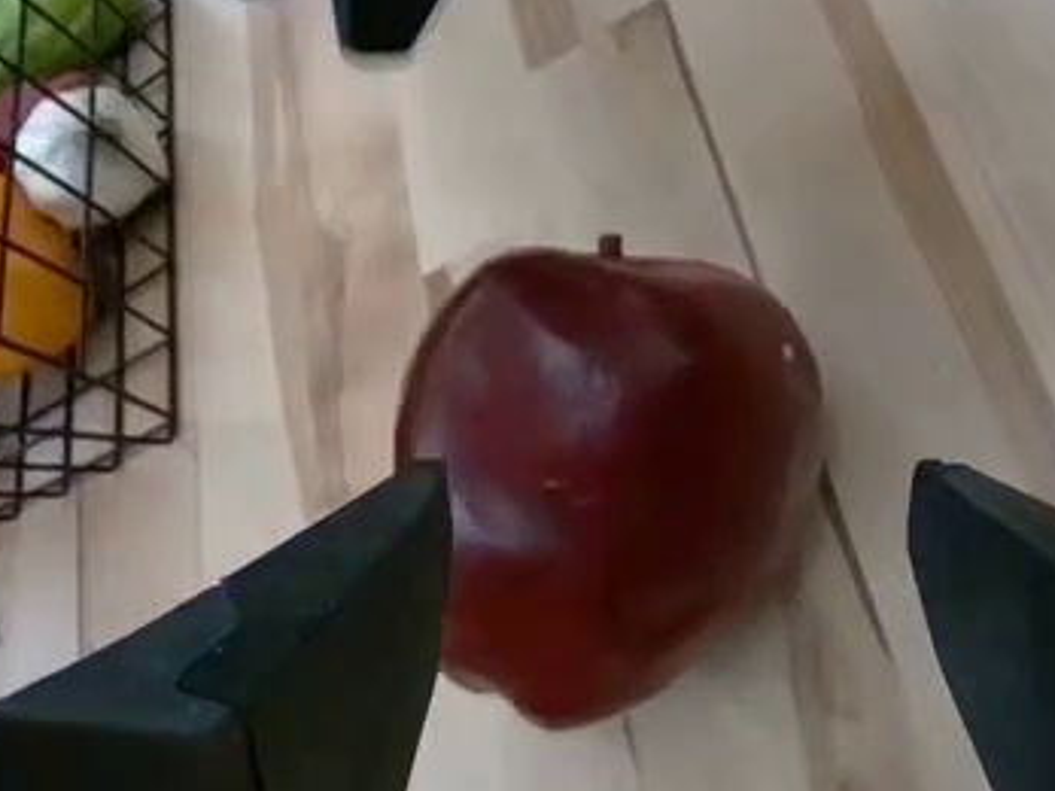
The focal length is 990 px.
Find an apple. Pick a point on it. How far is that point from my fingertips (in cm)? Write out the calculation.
Where the fingertips would meet: at (686, 500), depth: about 11.0 cm
Apple: at (612, 479), depth: about 14.3 cm
Ahead = object depth - fingertip depth = 14.3 - 11.0 = 3.3 cm
Right of the fingertips: about -0.8 cm
Down from the fingertips: about 0.3 cm
Straight-line distance = sqrt(ahead^2 + right^2 + down^2) = sqrt(3.3^2 + (-0.8)^2 + 0.3^2) = 3.4 cm
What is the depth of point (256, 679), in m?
0.061
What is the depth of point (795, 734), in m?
0.183
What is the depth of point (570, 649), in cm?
15.4
